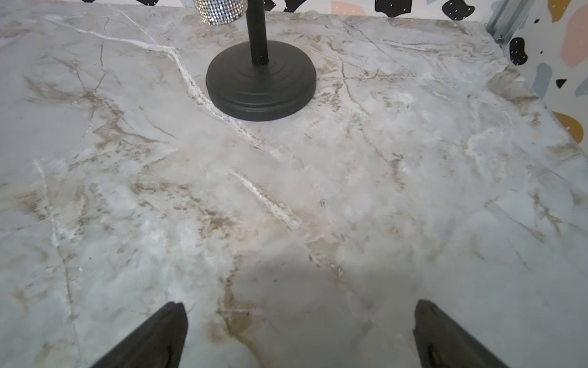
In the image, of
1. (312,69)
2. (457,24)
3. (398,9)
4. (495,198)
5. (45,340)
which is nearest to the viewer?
(45,340)

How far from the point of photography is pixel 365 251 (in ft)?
0.512

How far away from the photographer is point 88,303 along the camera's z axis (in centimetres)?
14.1

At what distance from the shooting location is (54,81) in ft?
0.834

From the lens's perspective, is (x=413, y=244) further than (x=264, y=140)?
No

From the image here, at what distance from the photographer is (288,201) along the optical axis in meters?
0.176

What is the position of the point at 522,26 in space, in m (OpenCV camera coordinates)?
(0.335, -0.215, 0.335)

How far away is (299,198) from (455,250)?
109 millimetres

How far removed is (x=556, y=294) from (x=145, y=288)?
0.802 ft

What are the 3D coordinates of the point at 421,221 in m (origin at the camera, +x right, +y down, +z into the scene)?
(0.089, 0.024, 0.167)

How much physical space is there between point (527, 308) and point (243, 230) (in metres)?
0.176

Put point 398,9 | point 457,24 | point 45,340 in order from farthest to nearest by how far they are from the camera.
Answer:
point 398,9, point 457,24, point 45,340

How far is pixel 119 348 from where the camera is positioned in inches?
2.84

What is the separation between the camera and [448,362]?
79 millimetres

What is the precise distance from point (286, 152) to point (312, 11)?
0.957 ft

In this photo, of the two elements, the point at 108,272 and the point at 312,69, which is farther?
the point at 312,69

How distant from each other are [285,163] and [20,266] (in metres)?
0.178

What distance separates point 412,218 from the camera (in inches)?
6.62

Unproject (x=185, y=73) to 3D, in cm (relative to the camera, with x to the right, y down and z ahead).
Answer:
(-11.9, -11.3, 26.2)

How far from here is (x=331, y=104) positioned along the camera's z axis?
23.4 cm

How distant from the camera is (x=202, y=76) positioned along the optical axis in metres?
0.260

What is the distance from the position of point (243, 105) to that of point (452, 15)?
37.5 centimetres

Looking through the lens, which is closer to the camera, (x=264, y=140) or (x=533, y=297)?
(x=533, y=297)
